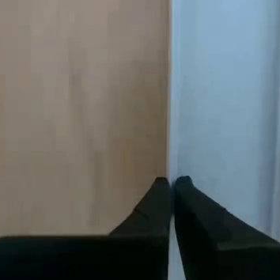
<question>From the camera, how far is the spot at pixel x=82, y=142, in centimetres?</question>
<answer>12.2 cm</answer>
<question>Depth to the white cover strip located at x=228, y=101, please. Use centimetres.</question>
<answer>12.2 cm</answer>
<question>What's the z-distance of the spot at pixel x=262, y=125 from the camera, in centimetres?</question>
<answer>12.3 cm</answer>
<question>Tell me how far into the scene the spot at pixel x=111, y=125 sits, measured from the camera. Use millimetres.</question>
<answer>121 mm</answer>
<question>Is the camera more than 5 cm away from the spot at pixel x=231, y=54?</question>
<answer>Yes</answer>
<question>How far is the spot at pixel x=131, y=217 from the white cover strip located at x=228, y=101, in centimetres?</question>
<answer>7.9 cm</answer>
